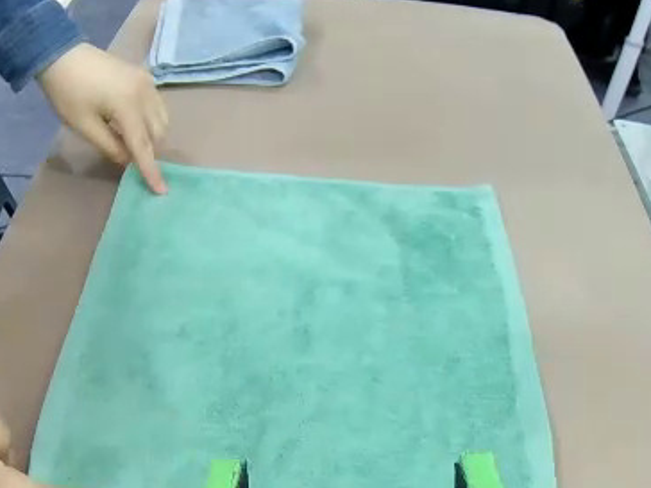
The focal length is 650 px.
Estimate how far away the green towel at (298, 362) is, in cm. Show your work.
Actual size ≈ 35.0 cm
Edges: (63, 347), (536, 378)
Size in pixels = √((536 - 63)² + (378 - 347)²) = 474 px
Depth = focal length · actual size / size in pixels = 650 · 35.0 / 474 = 48.0 cm
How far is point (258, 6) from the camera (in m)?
0.736
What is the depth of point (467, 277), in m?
0.521
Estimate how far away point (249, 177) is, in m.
0.575
